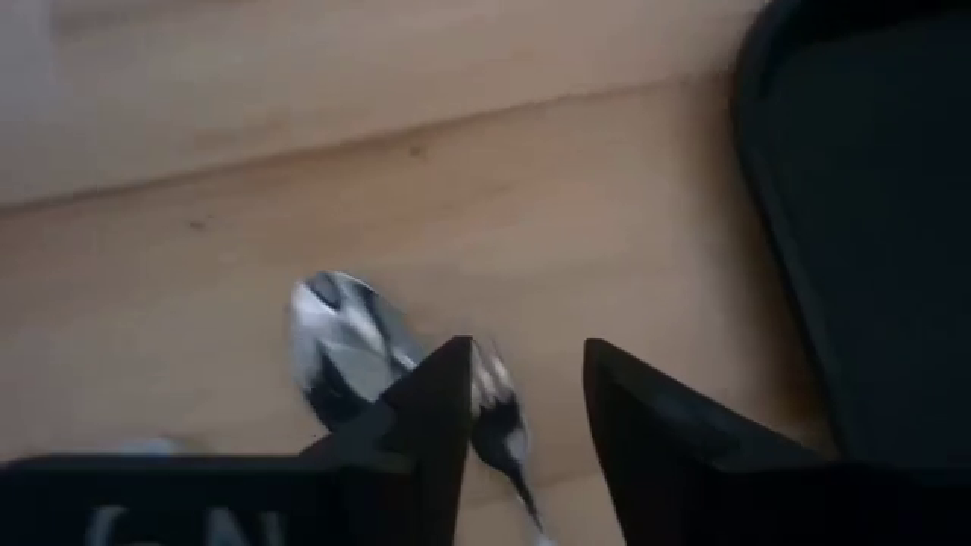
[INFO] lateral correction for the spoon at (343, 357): Left.
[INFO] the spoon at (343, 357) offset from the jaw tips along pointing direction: 4.7 centimeters.
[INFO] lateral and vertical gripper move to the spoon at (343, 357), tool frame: Left 5.8 centimeters, down 2.5 centimeters.
